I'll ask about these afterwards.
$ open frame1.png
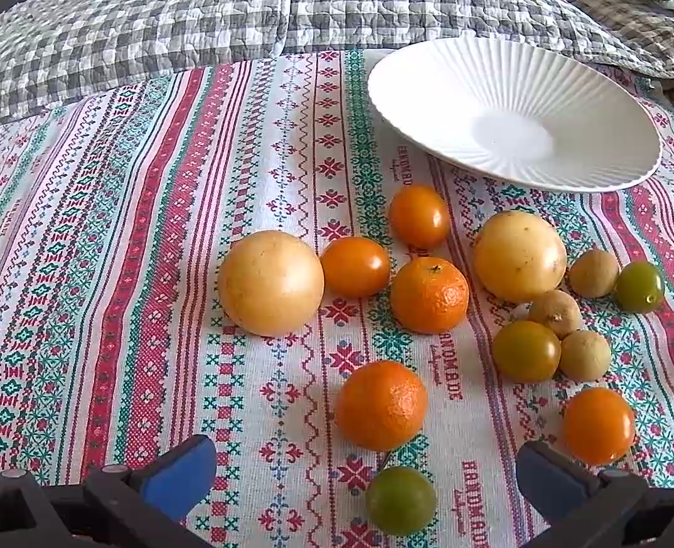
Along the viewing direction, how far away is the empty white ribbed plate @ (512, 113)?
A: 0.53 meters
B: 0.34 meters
B: 0.34 meters
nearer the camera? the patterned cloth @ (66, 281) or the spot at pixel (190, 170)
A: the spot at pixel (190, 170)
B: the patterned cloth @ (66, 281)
B: the patterned cloth @ (66, 281)
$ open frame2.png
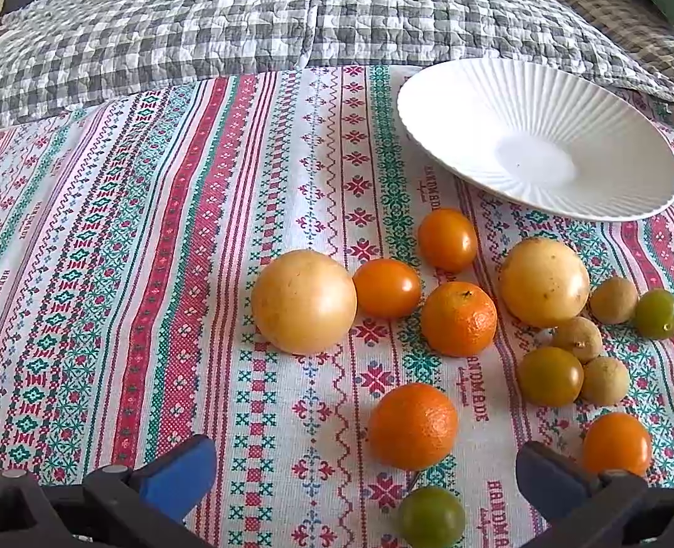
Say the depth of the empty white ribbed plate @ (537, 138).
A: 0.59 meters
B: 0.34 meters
B: 0.34 meters
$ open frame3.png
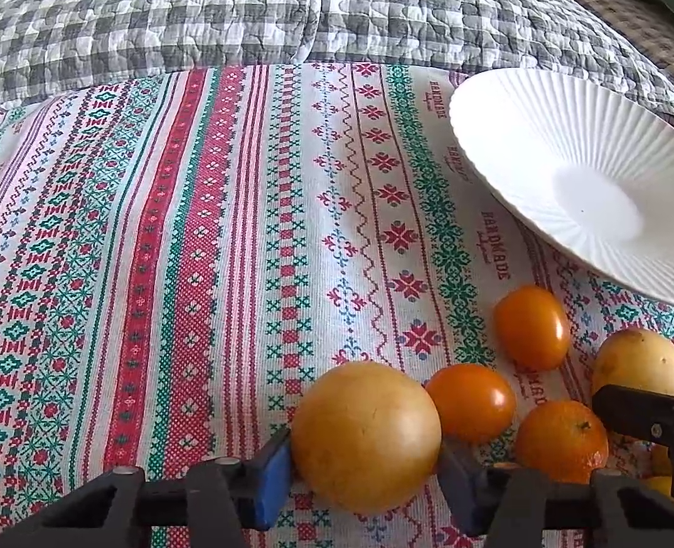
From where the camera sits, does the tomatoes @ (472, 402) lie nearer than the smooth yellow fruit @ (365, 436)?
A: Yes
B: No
B: No
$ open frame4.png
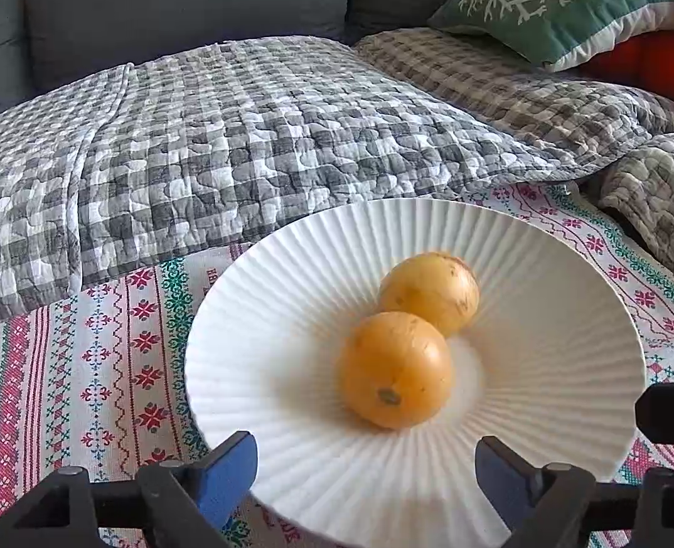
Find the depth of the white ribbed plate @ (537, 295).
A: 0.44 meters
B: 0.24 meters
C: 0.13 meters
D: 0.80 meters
B: 0.24 meters
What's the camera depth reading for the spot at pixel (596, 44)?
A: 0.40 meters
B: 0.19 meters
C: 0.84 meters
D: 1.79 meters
A: 0.40 meters
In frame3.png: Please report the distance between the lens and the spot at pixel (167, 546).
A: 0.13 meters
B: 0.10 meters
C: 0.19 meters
A: 0.13 meters
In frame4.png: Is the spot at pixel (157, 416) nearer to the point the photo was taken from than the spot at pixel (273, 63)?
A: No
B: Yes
B: Yes
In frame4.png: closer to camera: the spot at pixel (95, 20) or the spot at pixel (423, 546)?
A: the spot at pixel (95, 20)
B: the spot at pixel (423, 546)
B: the spot at pixel (423, 546)
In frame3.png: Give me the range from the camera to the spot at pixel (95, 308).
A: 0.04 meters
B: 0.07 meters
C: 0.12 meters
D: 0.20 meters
D: 0.20 meters
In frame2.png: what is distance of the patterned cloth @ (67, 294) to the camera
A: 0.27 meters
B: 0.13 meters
A: 0.27 meters
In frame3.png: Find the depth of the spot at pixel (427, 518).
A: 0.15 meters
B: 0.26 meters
A: 0.15 meters
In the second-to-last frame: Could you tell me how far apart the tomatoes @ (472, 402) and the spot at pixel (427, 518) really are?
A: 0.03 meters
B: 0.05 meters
B: 0.05 meters
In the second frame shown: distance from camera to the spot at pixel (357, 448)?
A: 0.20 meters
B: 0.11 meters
A: 0.20 meters
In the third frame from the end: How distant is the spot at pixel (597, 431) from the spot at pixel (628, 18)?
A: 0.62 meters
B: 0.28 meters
A: 0.62 meters
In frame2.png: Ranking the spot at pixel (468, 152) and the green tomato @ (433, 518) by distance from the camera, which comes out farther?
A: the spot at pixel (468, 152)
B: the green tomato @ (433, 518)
A: the spot at pixel (468, 152)
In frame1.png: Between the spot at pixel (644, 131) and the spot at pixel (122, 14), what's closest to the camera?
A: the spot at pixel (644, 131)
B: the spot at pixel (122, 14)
A: the spot at pixel (644, 131)
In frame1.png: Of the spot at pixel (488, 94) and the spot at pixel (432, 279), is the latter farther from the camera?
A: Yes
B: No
B: No
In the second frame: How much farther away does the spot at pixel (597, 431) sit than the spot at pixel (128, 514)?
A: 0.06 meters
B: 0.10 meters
B: 0.10 meters
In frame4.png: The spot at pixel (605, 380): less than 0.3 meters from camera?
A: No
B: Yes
B: Yes
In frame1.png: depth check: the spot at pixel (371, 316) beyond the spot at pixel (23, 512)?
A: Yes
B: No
A: Yes
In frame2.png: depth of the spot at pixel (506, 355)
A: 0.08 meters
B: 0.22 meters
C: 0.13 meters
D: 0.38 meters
B: 0.22 meters
